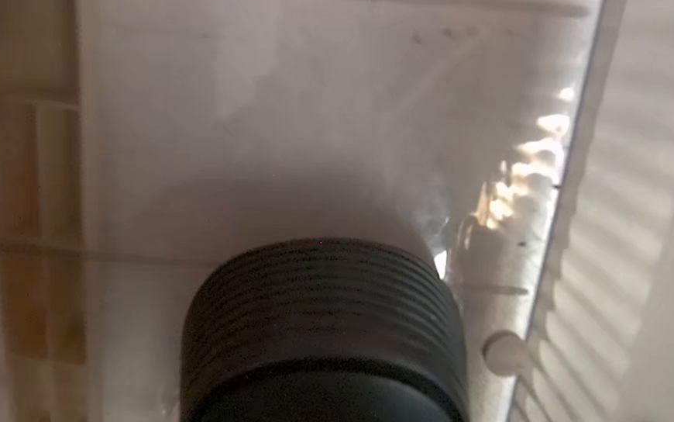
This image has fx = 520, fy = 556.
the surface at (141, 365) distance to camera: 13.5 cm
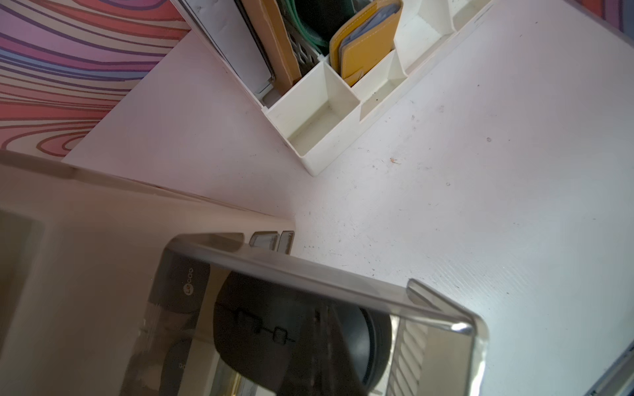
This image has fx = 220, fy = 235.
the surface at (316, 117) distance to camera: 31.7 cm
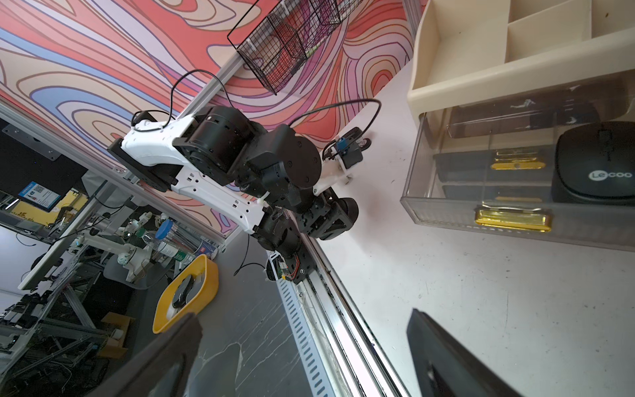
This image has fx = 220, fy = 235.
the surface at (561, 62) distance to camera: 20.1 cm
